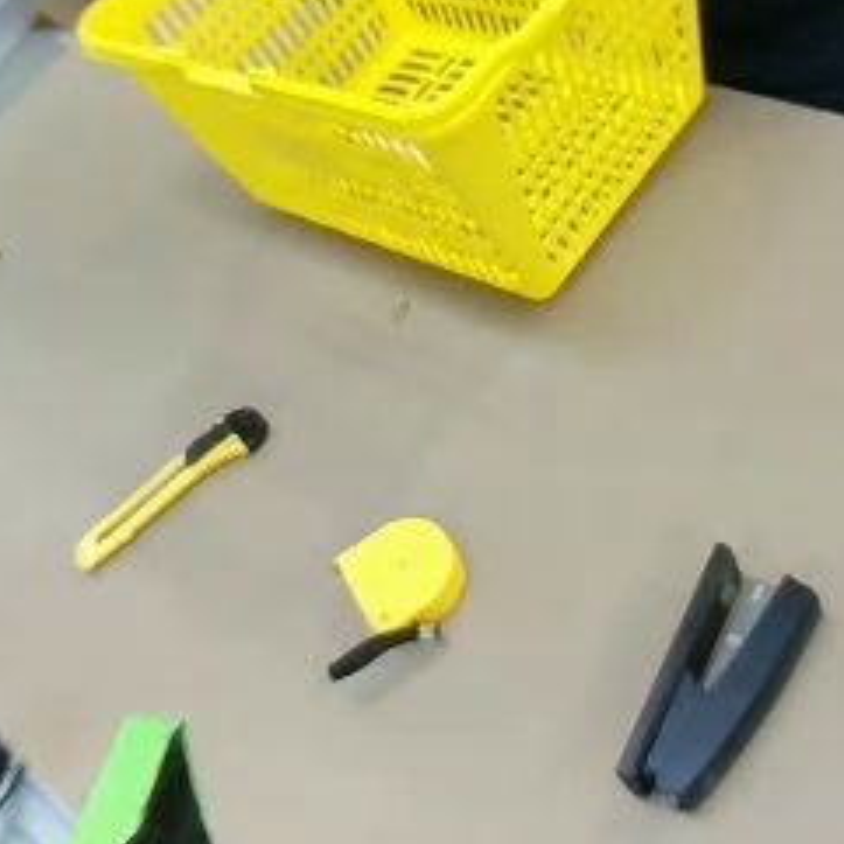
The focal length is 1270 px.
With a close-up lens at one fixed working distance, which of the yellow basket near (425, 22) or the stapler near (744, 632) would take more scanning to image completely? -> The yellow basket.
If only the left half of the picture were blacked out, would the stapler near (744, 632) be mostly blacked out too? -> No.
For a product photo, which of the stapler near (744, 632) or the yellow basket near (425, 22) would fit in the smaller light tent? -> The stapler.
